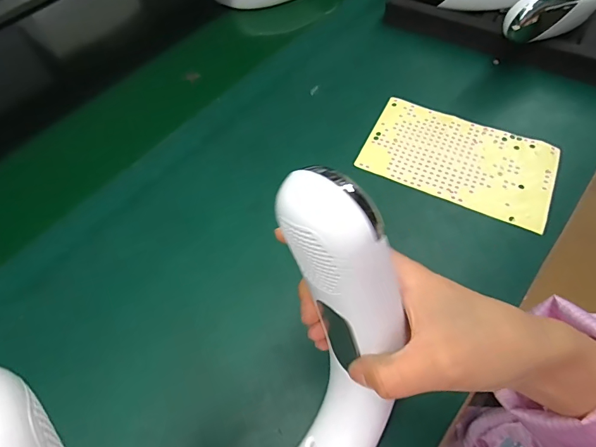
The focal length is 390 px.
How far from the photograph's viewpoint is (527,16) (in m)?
0.420

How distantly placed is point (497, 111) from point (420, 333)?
1.242 feet

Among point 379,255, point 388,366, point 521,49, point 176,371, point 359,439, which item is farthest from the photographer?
point 521,49

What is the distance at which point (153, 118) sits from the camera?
0.540 m

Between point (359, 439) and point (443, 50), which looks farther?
point (443, 50)

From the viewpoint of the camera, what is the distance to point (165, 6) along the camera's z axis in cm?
165.8

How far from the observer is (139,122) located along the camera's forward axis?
533 millimetres

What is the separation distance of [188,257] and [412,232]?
21.7 centimetres

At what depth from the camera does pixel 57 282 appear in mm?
363

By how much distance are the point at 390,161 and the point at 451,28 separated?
23.0cm

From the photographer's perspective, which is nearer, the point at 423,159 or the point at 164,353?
the point at 164,353

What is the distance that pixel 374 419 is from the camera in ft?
0.825

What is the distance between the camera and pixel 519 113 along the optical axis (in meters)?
0.462

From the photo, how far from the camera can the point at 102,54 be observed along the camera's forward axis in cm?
165.3

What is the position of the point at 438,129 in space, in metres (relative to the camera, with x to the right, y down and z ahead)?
(0.157, -0.106, 0.439)

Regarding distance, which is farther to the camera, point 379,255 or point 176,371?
point 176,371

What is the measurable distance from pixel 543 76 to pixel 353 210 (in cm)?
44.7

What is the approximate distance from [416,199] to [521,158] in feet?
0.404

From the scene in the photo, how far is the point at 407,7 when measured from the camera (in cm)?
50.9

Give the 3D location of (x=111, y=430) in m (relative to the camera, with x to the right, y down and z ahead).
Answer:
(-0.138, 0.153, 0.290)

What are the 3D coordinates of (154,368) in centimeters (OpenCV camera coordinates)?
(-11.9, 11.9, 32.3)

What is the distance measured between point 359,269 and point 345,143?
0.289m

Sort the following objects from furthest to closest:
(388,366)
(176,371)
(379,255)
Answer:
(176,371), (388,366), (379,255)
